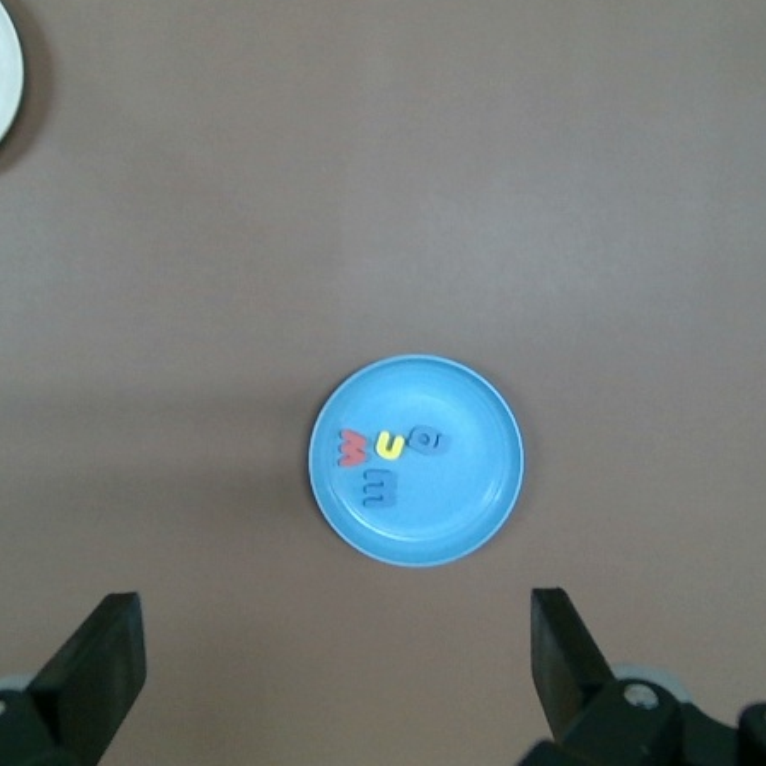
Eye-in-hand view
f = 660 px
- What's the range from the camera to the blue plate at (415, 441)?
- I'd estimate 63 centimeters.
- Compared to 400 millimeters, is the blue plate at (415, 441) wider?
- No.
